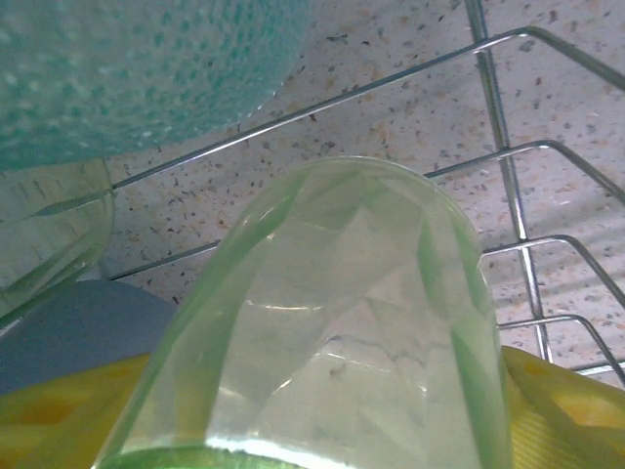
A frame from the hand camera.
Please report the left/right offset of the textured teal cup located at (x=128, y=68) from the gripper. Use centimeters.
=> 2.5 left
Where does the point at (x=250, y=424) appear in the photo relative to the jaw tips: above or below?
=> below
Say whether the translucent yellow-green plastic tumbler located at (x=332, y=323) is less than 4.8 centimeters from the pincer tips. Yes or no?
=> yes
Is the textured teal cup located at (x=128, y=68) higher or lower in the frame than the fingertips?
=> higher
